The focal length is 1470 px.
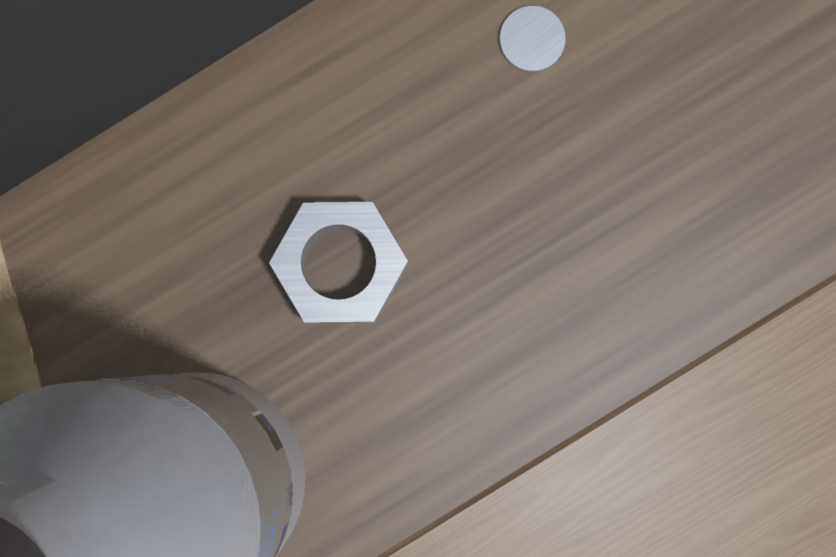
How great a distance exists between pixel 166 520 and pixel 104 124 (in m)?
0.19

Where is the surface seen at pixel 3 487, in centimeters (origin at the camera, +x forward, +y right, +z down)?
(21.8, -6.1, 3.1)

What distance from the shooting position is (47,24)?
0.31 metres

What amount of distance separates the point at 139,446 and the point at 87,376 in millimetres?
162

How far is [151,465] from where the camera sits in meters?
0.25

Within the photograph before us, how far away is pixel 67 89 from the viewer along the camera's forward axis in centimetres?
35.7

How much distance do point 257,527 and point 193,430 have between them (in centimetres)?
3.0

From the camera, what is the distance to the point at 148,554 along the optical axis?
23.7 cm

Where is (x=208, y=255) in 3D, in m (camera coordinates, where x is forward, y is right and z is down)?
(0.411, -0.058, -0.006)

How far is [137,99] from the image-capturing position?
1.320ft

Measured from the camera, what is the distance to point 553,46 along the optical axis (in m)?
0.41

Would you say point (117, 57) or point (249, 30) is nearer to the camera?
point (117, 57)

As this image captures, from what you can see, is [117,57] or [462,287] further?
[462,287]

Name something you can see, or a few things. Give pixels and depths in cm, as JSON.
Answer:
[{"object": "coin", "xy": [532, 38], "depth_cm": 41.2}]

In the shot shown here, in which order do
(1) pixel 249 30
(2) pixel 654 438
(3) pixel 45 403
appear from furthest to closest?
(2) pixel 654 438
(1) pixel 249 30
(3) pixel 45 403

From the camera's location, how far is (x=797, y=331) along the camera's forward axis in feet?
3.32

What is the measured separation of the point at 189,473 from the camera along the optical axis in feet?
0.85

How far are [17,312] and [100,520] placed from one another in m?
0.19
